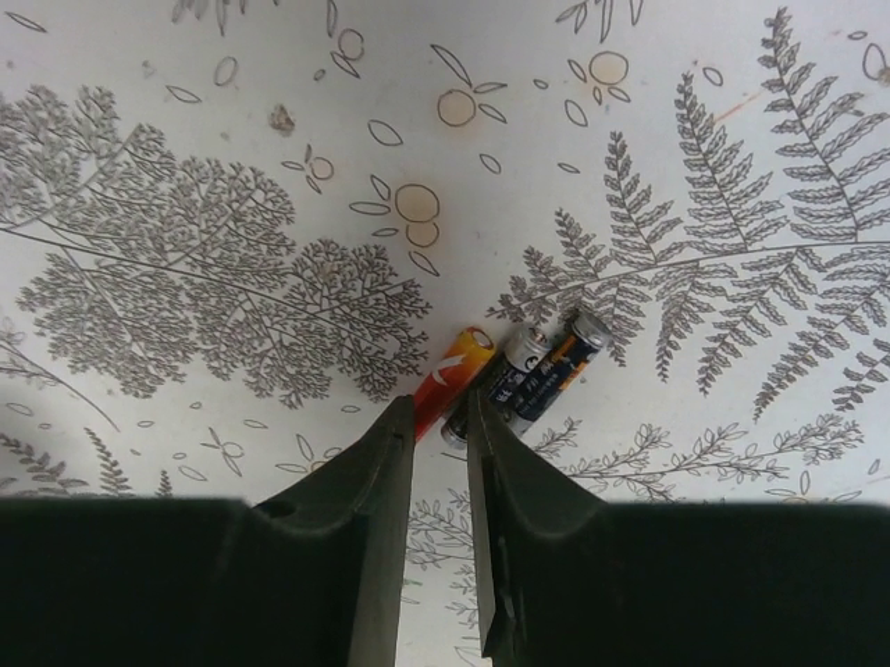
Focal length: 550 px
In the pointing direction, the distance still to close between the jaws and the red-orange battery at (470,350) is 1.1cm.
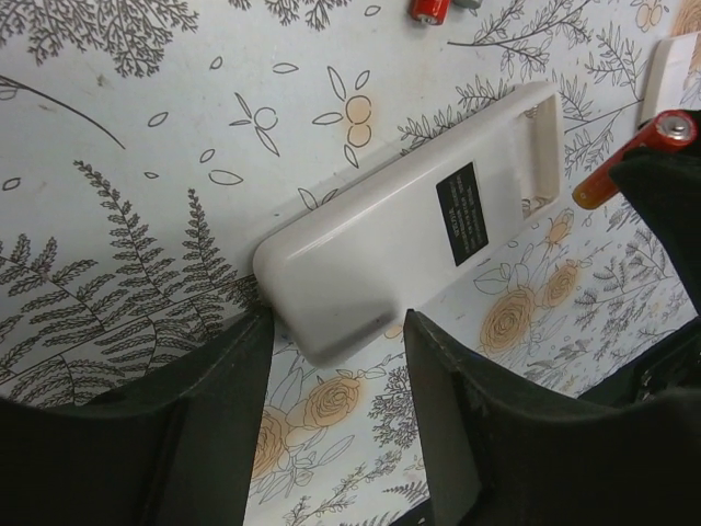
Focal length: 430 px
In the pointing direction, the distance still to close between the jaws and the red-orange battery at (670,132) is 1.2cm.
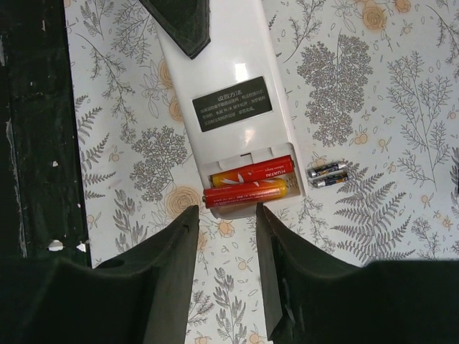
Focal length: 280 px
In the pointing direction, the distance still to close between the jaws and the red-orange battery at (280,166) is 1.6cm.
